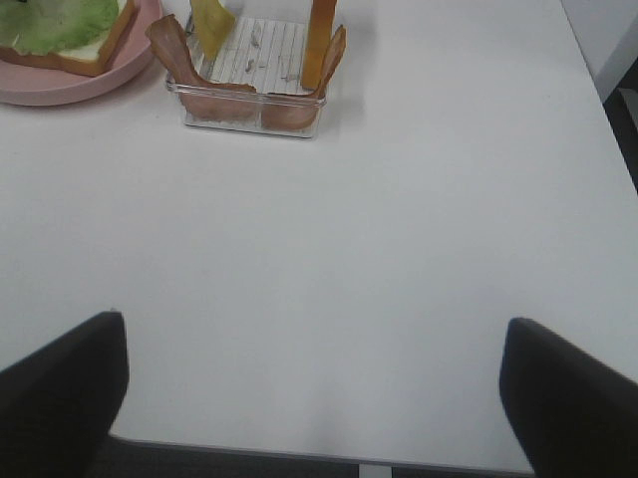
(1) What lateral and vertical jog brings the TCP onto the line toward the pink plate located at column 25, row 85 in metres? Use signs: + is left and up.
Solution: 0.253, 0.025
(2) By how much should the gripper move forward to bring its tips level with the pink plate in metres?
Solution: 0.365
